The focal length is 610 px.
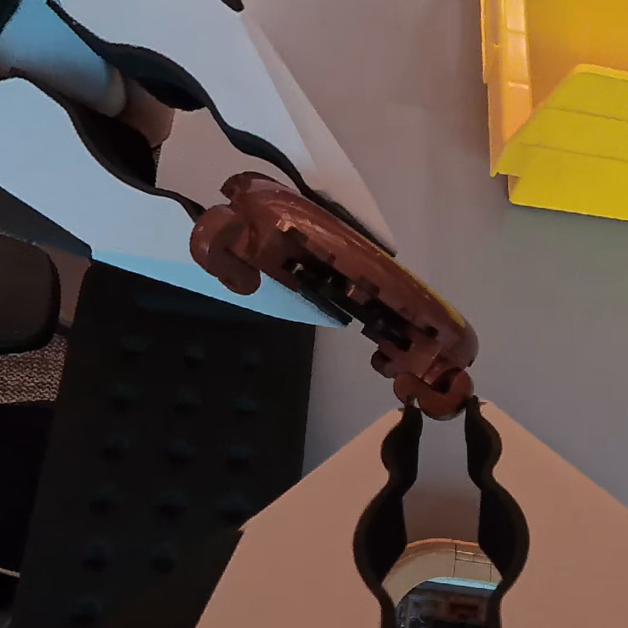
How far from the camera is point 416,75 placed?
394mm

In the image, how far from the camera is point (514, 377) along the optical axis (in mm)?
303

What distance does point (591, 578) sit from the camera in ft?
0.239

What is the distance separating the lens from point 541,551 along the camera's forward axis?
0.079 m

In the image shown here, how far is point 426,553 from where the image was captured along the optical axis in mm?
234

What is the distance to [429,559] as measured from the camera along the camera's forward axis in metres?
0.232

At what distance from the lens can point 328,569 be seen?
0.083 meters
